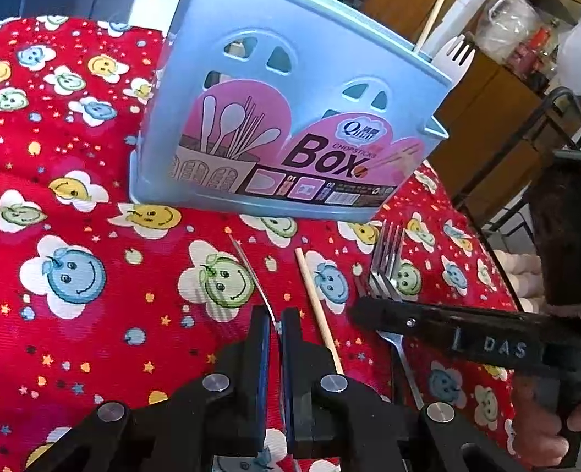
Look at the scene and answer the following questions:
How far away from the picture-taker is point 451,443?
0.177ft

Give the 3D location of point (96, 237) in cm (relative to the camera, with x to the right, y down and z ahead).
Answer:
(-9.2, 0.1, 14.3)

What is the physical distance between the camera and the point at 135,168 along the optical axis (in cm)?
19.3

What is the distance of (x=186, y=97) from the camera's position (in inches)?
5.39

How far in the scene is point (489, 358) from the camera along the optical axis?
0.405 ft

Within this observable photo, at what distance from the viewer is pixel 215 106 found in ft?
0.466

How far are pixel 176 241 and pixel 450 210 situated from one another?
12.97 inches

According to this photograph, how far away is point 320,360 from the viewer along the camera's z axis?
8.9cm

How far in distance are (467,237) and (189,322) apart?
1.068ft

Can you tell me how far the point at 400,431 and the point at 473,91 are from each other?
1158 mm

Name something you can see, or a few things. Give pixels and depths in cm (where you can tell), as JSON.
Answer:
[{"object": "black wire rack", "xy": [574, 100]}, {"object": "thin metal fork", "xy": [250, 272], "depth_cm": 17.6}, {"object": "light blue utensil box", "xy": [286, 126], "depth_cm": 15.9}]

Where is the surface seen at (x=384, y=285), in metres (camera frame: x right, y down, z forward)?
(0.067, 0.035, 0.233)

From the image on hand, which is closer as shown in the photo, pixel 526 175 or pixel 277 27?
pixel 277 27

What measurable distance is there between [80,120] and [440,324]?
25.6 centimetres

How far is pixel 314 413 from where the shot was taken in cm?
7.1

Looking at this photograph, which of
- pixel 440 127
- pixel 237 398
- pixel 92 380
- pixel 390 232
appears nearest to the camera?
pixel 237 398

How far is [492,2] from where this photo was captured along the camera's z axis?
0.876 metres

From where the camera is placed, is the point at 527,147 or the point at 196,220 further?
the point at 527,147
